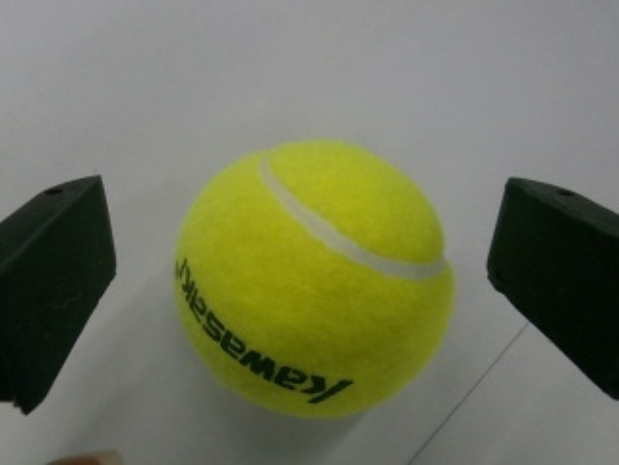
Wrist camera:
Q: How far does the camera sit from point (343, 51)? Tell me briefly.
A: Point (343, 51) has a depth from the camera of 162 mm.
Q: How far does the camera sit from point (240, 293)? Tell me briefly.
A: Point (240, 293) has a depth from the camera of 76 mm.
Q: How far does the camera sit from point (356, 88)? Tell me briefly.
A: Point (356, 88) has a depth from the camera of 159 mm.
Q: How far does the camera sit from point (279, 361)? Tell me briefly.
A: Point (279, 361) has a depth from the camera of 77 mm.
